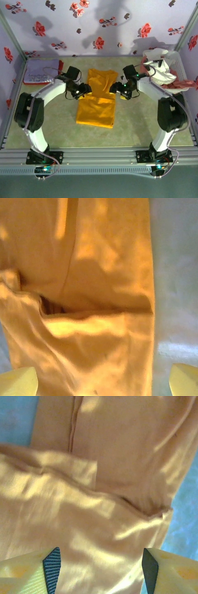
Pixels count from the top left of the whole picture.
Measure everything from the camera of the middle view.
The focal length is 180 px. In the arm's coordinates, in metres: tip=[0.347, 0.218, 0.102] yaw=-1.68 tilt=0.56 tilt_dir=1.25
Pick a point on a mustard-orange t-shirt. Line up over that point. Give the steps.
Mustard-orange t-shirt: pixel (89, 285)
Spot straight below the gripper: (147, 321)
Offset right in the image ≈ -0.056 m
Offset up in the image ≈ 0.028 m
Image right, in the arm's axes = (cos(yaw), sin(yaw)) = (cos(-1.68), sin(-1.68)) = (-0.109, -0.994)
Image up, in the arm's axes = (-sin(yaw), cos(yaw)) = (0.994, -0.109)
Move = offset right × image right + offset up × image up = -0.056 × (-0.109, -0.994) + 0.028 × (0.994, -0.109) = (0.034, 0.053) m
Goal = tip + move = (0.347, 0.218) + (0.034, 0.053) = (0.381, 0.271) m
Distance to move = √(0.034² + 0.053²) = 0.063 m
Already lined up (within 0.02 m)? 0.063 ≥ 0.02, so no
